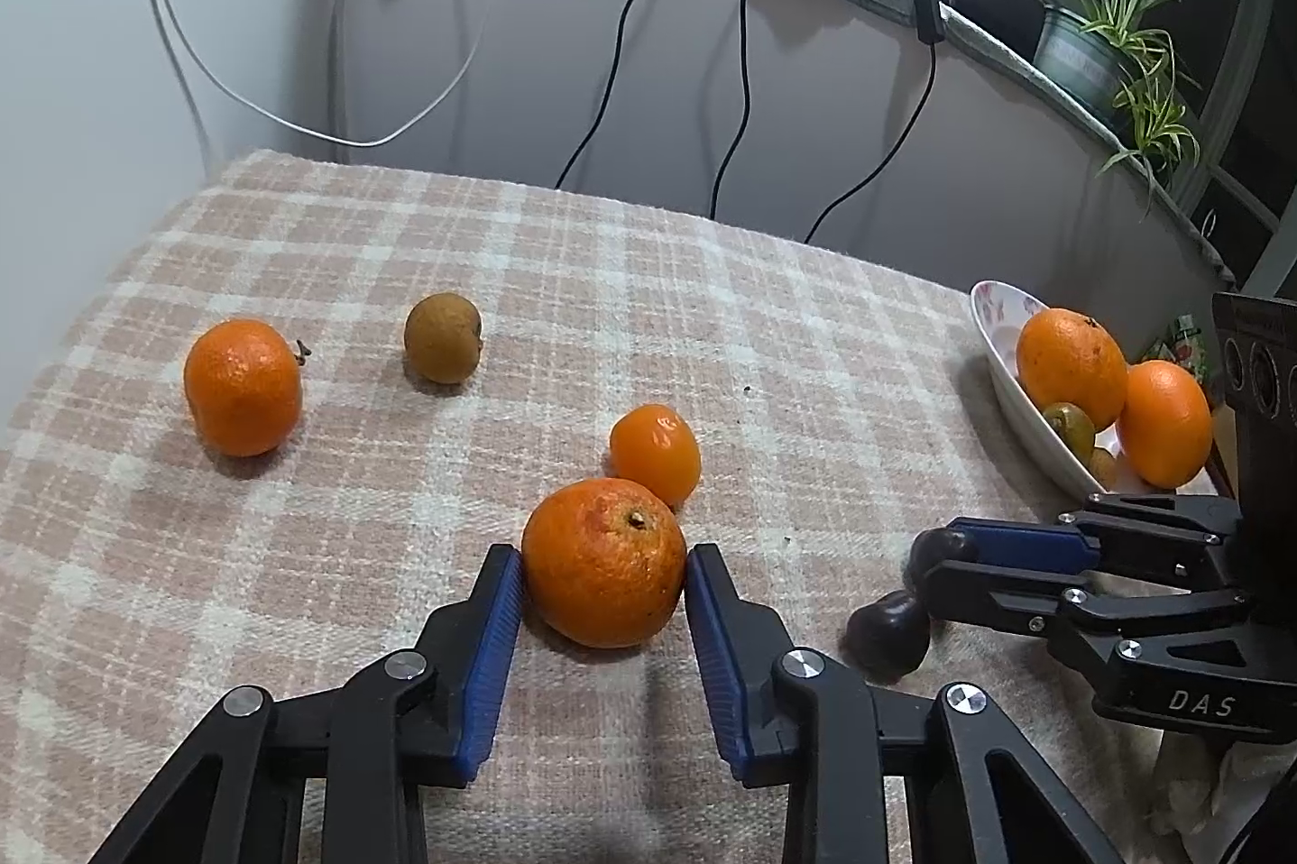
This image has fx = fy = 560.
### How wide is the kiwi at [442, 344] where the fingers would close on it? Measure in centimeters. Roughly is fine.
2 cm

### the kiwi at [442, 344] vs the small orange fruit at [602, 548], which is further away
the kiwi

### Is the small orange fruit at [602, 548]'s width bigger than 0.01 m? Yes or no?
yes

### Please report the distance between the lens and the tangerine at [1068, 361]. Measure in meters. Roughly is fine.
0.20 m

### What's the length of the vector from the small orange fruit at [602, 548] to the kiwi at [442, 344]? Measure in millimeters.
80 mm

